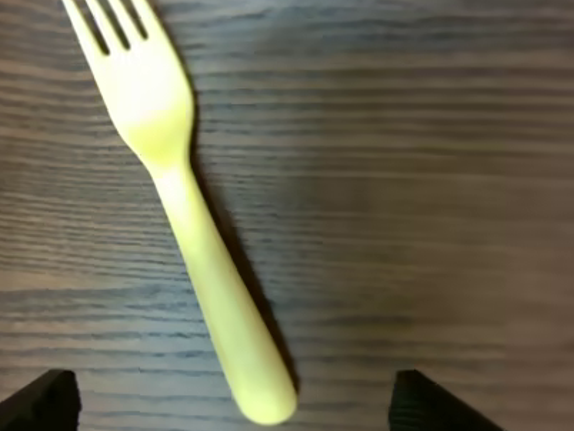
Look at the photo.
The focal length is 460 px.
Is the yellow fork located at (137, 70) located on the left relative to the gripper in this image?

yes

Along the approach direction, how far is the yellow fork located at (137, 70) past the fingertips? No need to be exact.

66 mm

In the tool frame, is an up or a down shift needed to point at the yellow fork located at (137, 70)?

up

